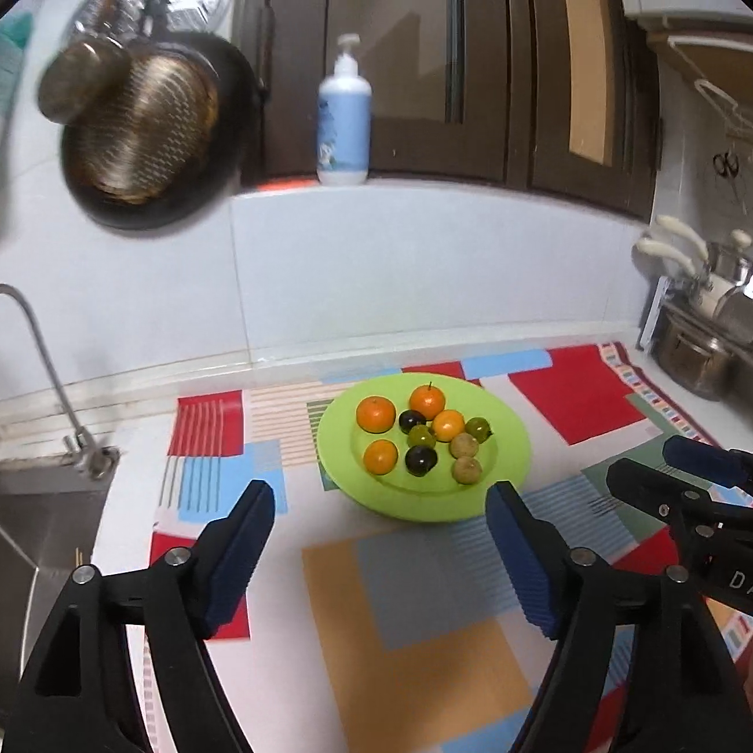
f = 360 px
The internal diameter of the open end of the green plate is 19.5 cm.
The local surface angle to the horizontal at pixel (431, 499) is 19 deg.
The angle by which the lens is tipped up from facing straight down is 57 deg.
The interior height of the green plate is 1.4 cm.
